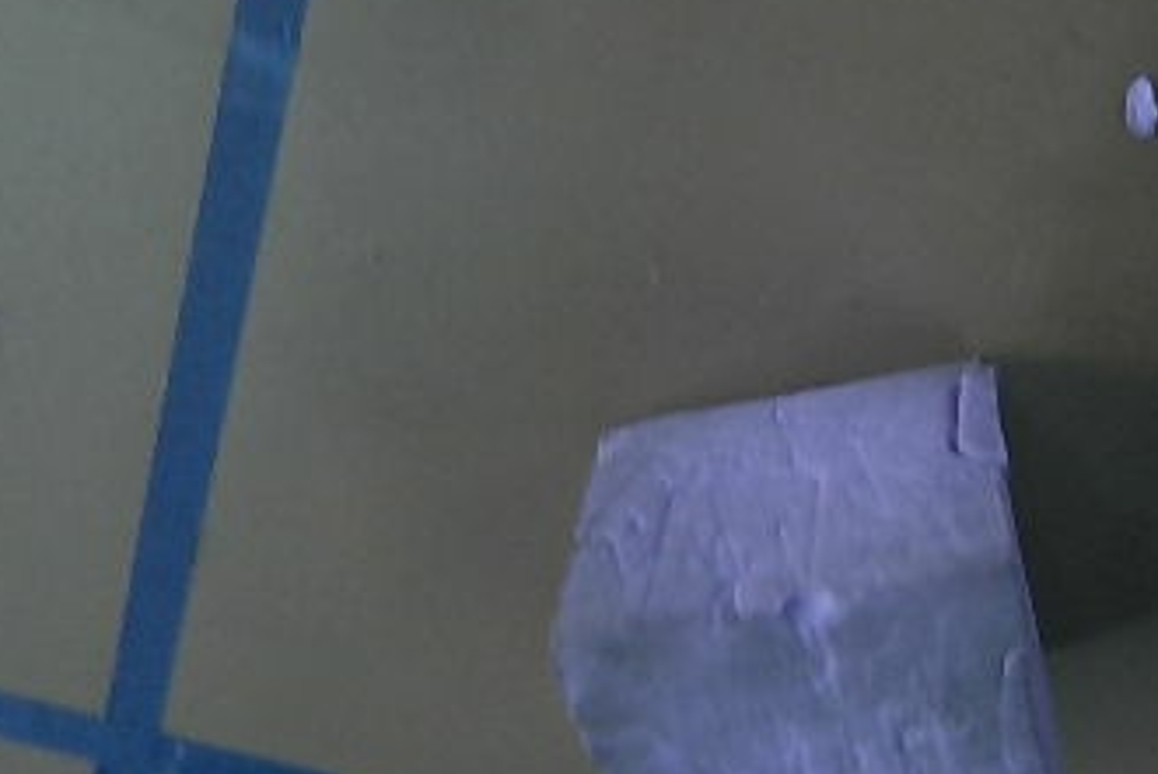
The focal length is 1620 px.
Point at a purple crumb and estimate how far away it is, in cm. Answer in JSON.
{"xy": [1142, 106], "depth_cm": 24.4}
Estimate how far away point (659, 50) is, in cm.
24.3
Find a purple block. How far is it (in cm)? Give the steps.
Pixel: (830, 667)
Opposite edges: (571, 713), (1040, 633)
Size in the image = sqrt((1040 - 571)**2 + (713 - 633)**2) = 476 px
Actual size ~ 6.6 cm
Distance from the camera = focal length * actual size / size in the image = 1620 * 6.6 / 476 = 22.5 cm
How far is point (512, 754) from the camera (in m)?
0.293
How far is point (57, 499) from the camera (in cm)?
27.6
